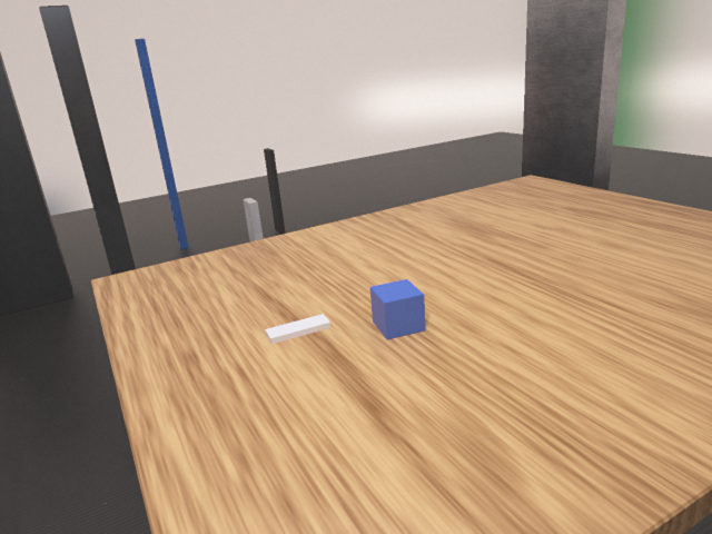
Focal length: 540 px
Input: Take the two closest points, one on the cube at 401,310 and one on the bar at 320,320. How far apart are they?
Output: approx. 51 mm
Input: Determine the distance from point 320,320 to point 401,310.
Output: approx. 106 mm
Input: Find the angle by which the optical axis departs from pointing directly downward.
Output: approx. 68 degrees
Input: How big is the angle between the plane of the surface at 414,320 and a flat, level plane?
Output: approx. 90 degrees
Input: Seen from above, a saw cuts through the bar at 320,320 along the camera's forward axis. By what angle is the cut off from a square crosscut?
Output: approx. 24 degrees
